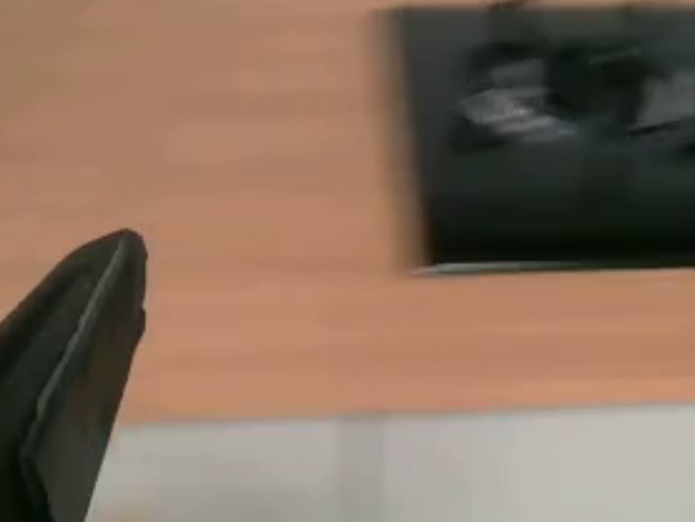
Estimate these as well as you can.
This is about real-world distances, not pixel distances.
Operator: How much distance lies between the spot at pixel (179, 119) and the spot at pixel (505, 385), point to point?
Robot: About 14.1 inches.
Operator: How much distance lies between the spot at pixel (239, 74) and the spot at pixel (214, 232), point to point?
Robot: About 9.0 inches.
Operator: How much distance lies between the spot at pixel (269, 81) and the spot at pixel (81, 227), point to point?
Robot: About 9.2 inches.
Operator: So how far away from us is the spot at pixel (269, 81) in this picture?
Robot: About 27.6 inches.
Operator: What's the distance from my viewpoint to the spot at pixel (214, 232)?
Robot: About 21.1 inches.
Operator: How far off is the spot at pixel (239, 74) from whoever took this picture?
Robot: About 28.1 inches.
Operator: the depth at the spot at pixel (505, 385)?
Robot: About 16.8 inches.
Operator: Need to know if the spot at pixel (505, 242) is further from the camera than the spot at pixel (179, 119).
Robot: No.
